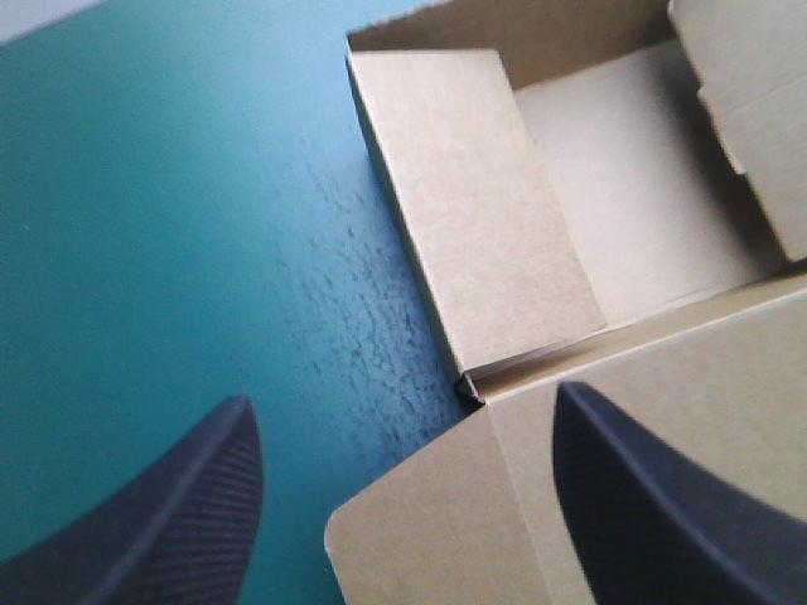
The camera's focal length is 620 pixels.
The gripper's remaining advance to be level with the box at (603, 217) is 11.5 in.
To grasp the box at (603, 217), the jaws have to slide right.
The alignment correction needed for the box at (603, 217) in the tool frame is 5.3 in right and 1.6 in down.
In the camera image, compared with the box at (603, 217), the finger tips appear lower.
